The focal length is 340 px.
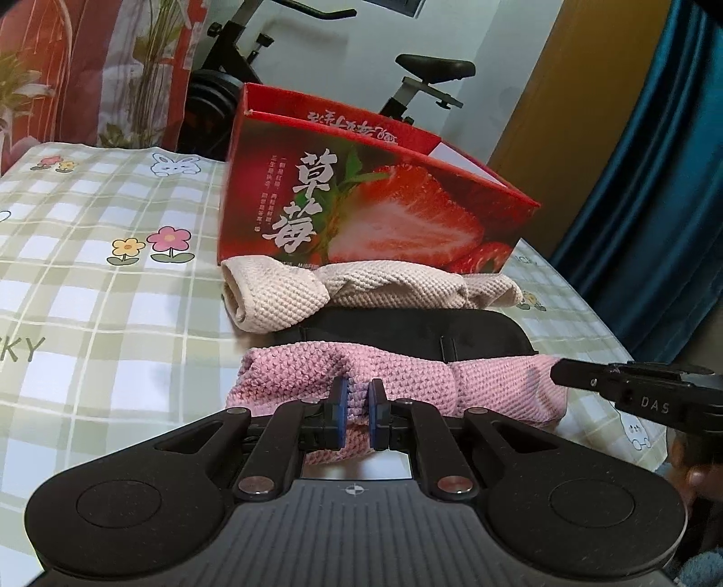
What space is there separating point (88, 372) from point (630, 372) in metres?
0.382

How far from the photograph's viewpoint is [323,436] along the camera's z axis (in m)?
0.092

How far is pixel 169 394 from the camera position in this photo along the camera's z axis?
0.165 meters

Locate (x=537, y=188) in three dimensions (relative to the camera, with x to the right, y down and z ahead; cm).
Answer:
(47.1, -30.5, 75.0)

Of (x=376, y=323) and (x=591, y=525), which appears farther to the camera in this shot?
(x=376, y=323)

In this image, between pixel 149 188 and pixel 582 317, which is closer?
pixel 149 188

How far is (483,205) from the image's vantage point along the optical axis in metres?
0.294

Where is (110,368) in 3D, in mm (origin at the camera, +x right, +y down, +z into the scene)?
(-145, 37, 158)

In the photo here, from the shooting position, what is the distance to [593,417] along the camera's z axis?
272mm

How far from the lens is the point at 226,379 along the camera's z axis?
187mm

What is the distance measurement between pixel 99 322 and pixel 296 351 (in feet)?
0.472

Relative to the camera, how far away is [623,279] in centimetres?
65.0

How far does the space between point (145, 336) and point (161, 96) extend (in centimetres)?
80.5

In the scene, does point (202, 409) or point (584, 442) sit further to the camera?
point (584, 442)

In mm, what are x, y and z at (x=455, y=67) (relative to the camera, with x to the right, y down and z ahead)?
(284, -679, 759)

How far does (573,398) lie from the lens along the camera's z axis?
0.934 feet

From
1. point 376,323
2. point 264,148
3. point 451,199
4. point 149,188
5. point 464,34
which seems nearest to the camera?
point 264,148

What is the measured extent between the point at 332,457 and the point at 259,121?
0.675ft

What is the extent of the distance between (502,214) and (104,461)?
34.9cm

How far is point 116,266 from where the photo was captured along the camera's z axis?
21.6 centimetres

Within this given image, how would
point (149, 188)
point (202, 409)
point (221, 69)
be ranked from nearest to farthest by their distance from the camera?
point (202, 409), point (149, 188), point (221, 69)

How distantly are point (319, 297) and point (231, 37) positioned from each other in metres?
1.026

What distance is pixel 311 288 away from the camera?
22.0 cm
